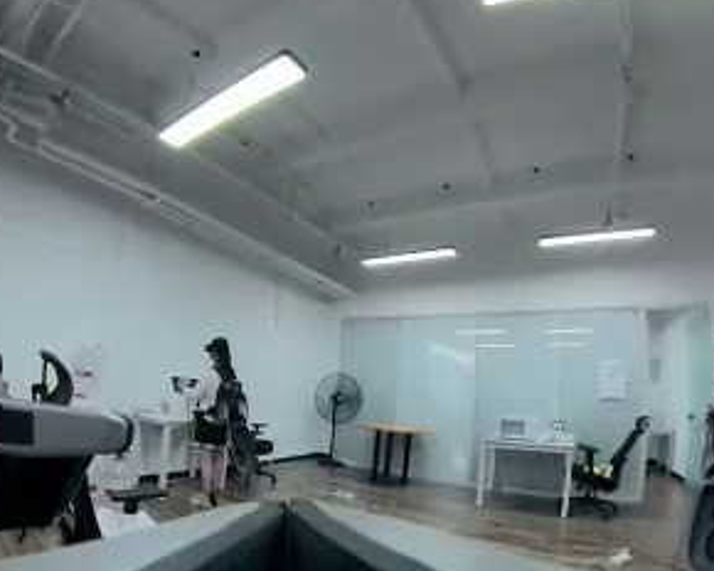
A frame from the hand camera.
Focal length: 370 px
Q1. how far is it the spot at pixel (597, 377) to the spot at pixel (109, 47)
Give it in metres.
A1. About 6.20 m apart.

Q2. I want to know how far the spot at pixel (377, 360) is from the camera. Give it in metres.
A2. The camera is 5.83 m from the spot at pixel (377, 360).

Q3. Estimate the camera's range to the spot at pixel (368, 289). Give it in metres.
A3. That's 6.33 m.

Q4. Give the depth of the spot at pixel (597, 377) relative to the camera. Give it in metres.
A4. 4.33 m, roughly.

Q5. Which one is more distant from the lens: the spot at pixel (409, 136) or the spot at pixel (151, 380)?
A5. Looks like the spot at pixel (409, 136).

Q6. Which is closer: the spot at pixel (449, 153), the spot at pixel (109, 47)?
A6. The spot at pixel (109, 47) sits closer.

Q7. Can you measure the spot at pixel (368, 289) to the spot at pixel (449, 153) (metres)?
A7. Close to 2.83 m.

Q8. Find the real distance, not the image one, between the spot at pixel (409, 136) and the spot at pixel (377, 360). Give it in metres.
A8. Straight line: 3.39 m.

